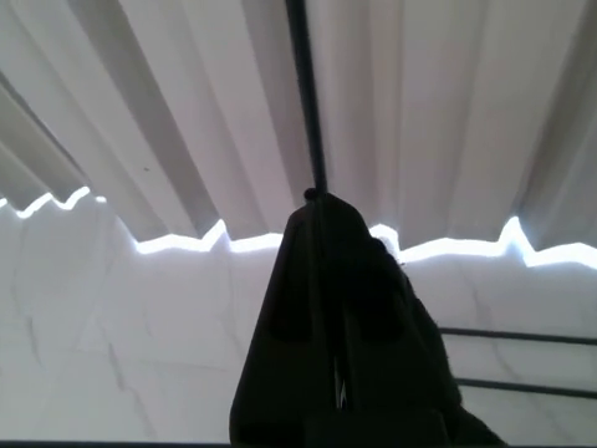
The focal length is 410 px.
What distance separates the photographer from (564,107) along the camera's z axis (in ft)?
3.026

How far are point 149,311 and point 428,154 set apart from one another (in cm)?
98.8

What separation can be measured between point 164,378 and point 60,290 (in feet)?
1.752

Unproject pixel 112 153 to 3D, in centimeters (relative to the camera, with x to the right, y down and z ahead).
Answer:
(-54.4, -20.6, 116.8)

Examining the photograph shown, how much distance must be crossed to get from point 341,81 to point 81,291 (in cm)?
112.0

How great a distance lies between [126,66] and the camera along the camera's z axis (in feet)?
3.052

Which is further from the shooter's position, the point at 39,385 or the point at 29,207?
the point at 29,207

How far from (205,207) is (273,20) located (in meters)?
0.689

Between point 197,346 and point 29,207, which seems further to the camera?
point 29,207

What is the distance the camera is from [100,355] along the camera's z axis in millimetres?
1271

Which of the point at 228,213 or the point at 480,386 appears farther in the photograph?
the point at 228,213

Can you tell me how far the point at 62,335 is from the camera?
1.321 metres

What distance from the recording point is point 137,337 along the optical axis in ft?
4.224

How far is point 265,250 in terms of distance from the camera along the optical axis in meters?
1.403

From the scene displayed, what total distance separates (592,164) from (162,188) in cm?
117.4

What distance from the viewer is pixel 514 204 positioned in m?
1.197

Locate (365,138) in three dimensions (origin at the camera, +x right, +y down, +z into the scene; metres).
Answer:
(0.178, -0.231, 1.110)

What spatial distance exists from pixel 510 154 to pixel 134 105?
956 mm

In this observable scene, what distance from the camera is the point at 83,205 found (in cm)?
157.0

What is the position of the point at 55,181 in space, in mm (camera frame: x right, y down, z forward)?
(-873, -155, 1423)

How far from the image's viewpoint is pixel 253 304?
1297 mm
